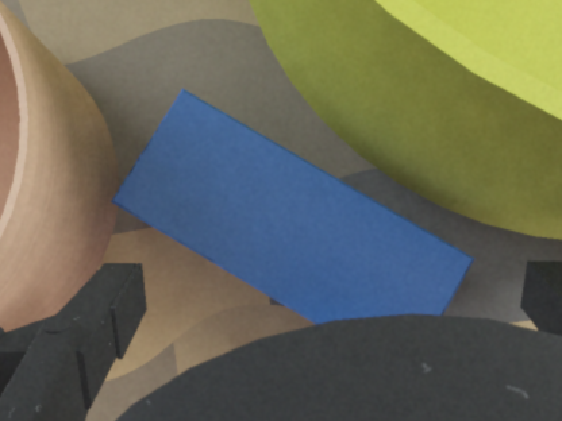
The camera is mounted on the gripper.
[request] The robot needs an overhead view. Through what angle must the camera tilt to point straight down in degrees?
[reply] 10
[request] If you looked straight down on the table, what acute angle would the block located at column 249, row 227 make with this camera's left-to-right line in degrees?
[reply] 31
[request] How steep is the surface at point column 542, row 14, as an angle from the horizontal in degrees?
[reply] 0
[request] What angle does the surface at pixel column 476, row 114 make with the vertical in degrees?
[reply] 0
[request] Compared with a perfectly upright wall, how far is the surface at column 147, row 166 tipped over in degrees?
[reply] 90
